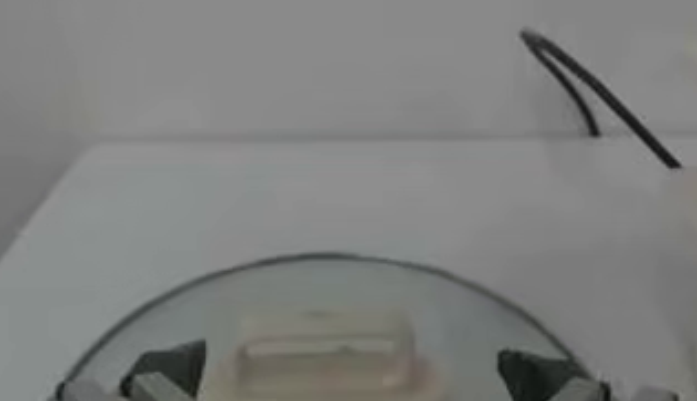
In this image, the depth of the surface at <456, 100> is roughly 24.4 inches.
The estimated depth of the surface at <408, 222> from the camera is 20.3 inches.
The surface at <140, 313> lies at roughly 17.0 inches from the camera.
